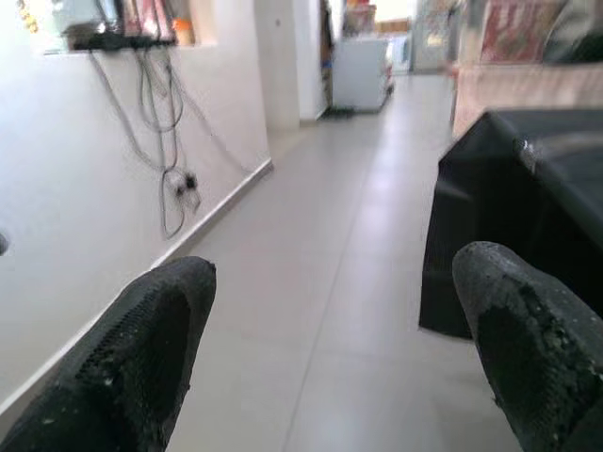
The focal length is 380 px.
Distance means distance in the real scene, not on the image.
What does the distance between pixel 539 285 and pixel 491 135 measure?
1.774 ft

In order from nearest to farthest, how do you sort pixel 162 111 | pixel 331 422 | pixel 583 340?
pixel 583 340 → pixel 331 422 → pixel 162 111

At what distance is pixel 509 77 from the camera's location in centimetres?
112.3

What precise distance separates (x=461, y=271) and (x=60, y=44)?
4.145ft

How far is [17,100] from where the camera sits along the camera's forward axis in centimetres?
87.1

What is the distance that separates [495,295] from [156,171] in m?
1.42

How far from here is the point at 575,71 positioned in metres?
1.07

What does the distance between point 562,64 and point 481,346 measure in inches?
51.22

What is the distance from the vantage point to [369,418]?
88.0 cm

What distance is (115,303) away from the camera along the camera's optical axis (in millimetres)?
73

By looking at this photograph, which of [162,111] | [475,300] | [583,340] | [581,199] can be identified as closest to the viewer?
[583,340]

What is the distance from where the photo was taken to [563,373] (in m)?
0.06

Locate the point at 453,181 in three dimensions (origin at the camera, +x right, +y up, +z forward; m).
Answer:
(0.254, 0.072, 0.643)

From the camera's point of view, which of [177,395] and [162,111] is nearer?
[177,395]

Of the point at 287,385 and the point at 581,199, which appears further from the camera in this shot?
the point at 287,385

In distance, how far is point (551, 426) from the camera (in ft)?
0.21

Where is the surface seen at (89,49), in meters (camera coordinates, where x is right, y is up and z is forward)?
(-0.599, 0.491, 1.066)

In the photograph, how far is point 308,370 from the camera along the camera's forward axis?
3.282 feet

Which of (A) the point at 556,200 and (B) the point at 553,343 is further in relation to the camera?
(A) the point at 556,200

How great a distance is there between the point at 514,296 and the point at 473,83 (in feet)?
4.15

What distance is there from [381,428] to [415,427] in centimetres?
7.8

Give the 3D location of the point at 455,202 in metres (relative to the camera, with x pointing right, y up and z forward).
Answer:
(0.258, 0.035, 0.646)

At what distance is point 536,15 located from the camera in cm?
105.9
